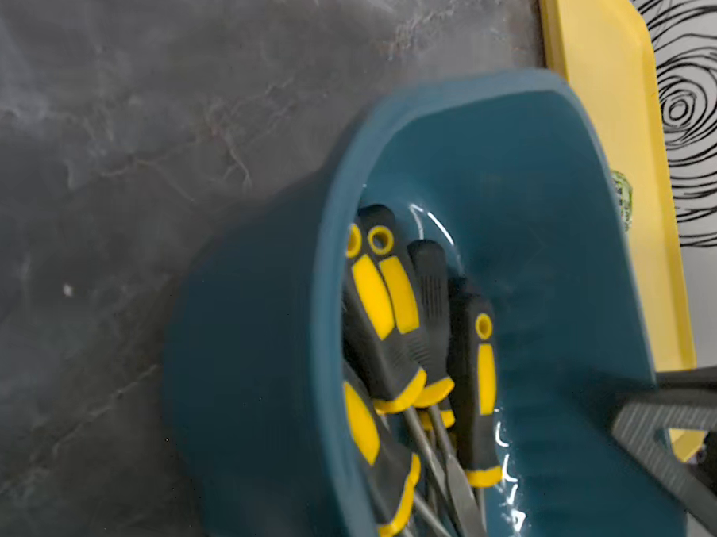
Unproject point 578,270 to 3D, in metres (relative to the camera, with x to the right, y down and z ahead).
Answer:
(0.080, 0.001, 0.200)

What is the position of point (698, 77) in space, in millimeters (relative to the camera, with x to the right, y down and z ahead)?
(379, -199, 626)

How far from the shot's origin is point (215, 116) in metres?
0.145

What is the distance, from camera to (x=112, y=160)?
121mm

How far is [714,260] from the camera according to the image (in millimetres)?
616

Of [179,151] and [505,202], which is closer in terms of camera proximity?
[179,151]

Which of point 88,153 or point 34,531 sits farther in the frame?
point 88,153

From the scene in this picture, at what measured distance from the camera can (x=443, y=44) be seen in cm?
25.5

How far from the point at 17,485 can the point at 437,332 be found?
4.71 inches

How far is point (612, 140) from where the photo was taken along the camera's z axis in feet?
1.444

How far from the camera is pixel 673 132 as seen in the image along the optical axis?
0.641 meters

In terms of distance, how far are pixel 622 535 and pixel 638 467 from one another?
2.6 centimetres

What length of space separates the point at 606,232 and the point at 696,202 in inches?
20.80

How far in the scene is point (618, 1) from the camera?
0.485 metres

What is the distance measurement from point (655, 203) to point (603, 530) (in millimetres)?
398

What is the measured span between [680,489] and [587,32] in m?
0.344

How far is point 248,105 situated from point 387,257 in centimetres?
5.8

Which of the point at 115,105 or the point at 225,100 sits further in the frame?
the point at 225,100

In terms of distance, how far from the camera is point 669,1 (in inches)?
25.34

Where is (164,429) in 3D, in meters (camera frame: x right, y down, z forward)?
(-0.044, 0.035, 0.118)

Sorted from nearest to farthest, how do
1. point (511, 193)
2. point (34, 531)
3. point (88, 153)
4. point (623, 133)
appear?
1. point (34, 531)
2. point (88, 153)
3. point (511, 193)
4. point (623, 133)

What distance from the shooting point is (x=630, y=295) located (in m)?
0.195

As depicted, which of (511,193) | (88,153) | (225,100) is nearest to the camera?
(88,153)
